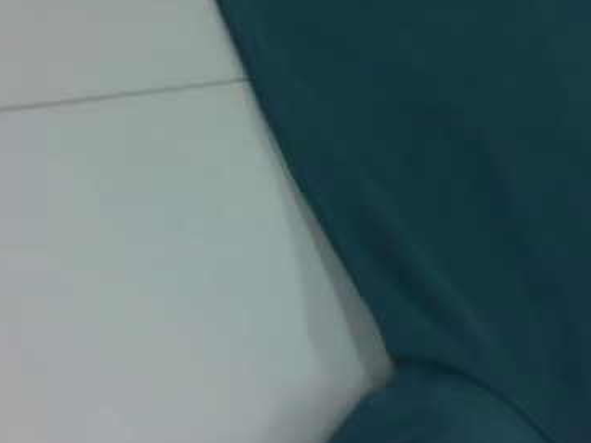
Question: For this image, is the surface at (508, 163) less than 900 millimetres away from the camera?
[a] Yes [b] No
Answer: a

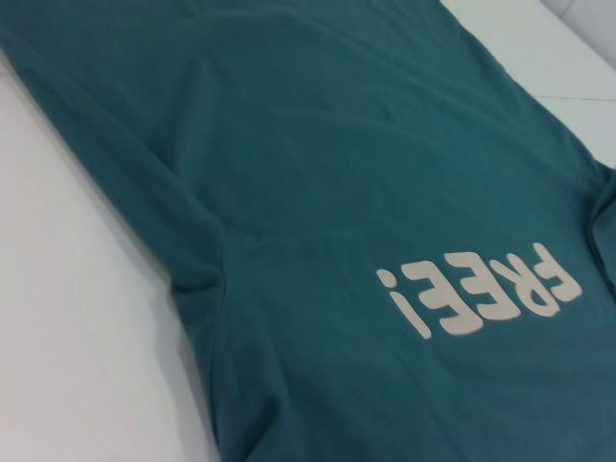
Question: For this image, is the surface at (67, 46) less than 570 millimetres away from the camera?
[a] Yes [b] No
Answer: a

